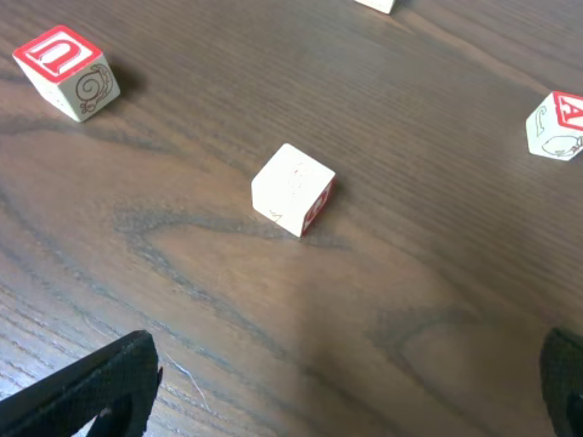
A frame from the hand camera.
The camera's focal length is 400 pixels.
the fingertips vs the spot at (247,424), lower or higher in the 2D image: Higher.
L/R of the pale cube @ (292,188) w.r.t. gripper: Left.
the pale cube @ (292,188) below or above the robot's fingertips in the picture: Above.
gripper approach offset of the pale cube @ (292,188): 10.3 cm.
